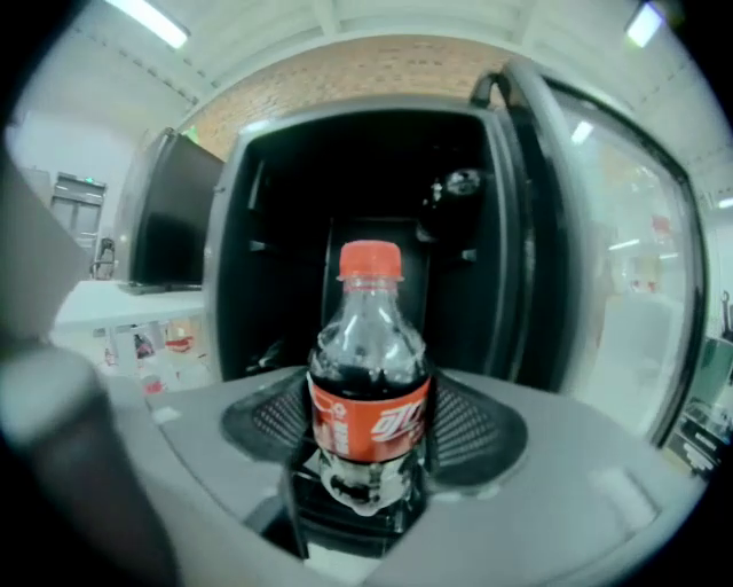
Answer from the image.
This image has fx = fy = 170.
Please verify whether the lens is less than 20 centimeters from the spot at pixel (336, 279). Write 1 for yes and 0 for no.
0
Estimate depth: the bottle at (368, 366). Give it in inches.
2.5 inches.
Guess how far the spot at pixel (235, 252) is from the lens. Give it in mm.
203 millimeters.
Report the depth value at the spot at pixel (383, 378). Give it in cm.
6.2 centimeters.
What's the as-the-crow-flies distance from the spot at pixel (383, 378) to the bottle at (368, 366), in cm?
0.7 centimeters.
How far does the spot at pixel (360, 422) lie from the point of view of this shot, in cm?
6.1 centimeters.
